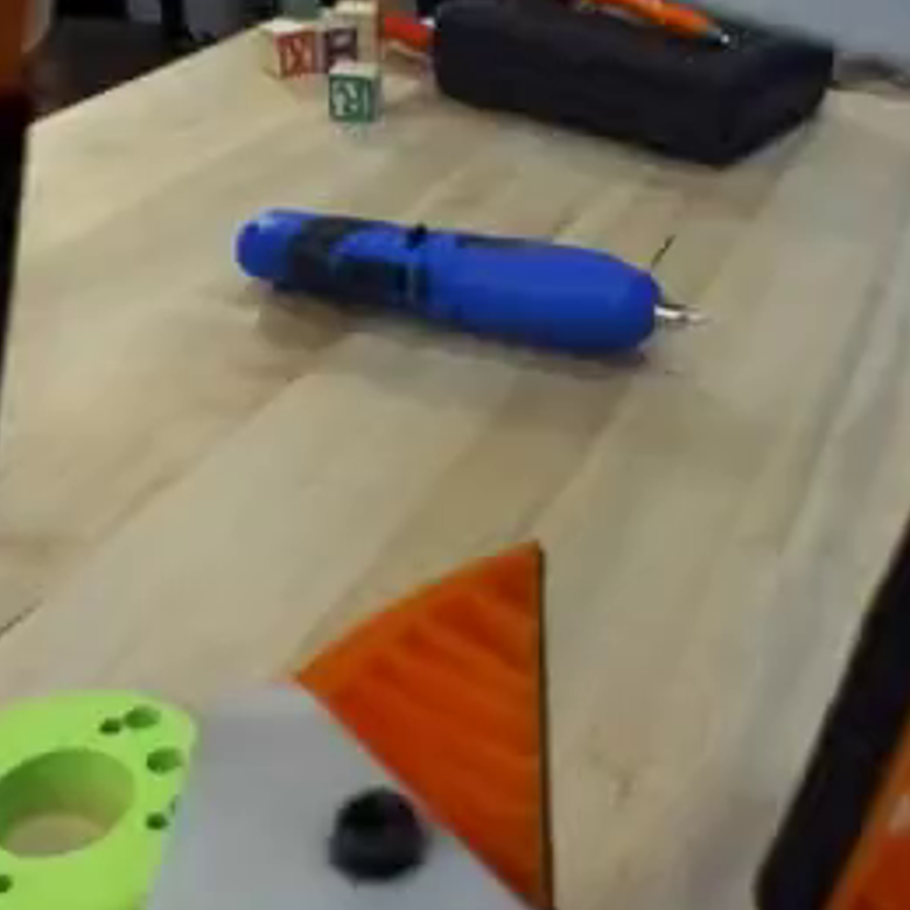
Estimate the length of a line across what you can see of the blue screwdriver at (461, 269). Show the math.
Physical size: about 4.5 cm
Endpoints: (451, 330), (467, 234)
Size in pixels = sqrt((467 - 451)^2 + (330 - 234)^2) = 97 px
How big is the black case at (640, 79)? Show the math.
Physical size: about 25.9 cm
Endpoints: (435, 39), (809, 112)
Size in pixels = sqrt((809 - 435)^2 + (112 - 39)^2) = 381 px
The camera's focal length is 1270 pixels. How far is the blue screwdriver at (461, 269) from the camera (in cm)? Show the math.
Distance = focal length * physical size / size in pixels = 1270 * 4.5 / 97 = 58.9 cm
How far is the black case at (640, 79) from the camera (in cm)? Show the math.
Distance = focal length * physical size / size in pixels = 1270 * 25.9 / 381 = 86.3 cm
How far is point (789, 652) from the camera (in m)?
0.43
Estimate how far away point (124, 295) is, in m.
0.62
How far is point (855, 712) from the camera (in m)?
0.16
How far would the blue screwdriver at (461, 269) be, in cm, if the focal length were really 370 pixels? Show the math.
Distance = focal length * physical size / size in pixels = 370 * 4.5 / 97 = 17.2 cm
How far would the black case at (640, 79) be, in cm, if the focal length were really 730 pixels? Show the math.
Distance = focal length * physical size / size in pixels = 730 * 25.9 / 381 = 49.6 cm
